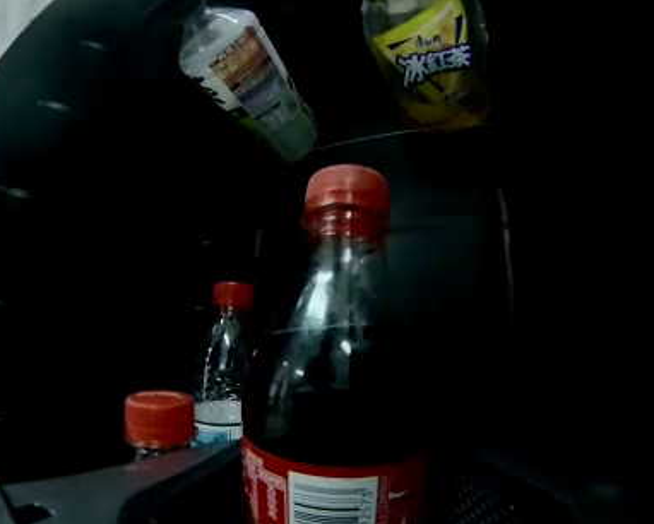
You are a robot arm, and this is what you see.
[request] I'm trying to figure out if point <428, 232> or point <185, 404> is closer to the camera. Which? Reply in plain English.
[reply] Point <185, 404> is closer.
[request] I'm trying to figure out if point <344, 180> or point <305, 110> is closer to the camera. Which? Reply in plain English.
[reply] Point <344, 180> is closer.
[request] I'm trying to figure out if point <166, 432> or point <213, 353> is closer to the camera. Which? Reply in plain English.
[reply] Point <166, 432> is closer.
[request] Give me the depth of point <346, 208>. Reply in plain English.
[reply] Approximately 8.0 centimeters.
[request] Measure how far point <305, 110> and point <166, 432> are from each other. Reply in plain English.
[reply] Close to 34.8 centimeters.
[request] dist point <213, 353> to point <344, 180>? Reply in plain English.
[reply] Somewhere around 17.0 centimeters.
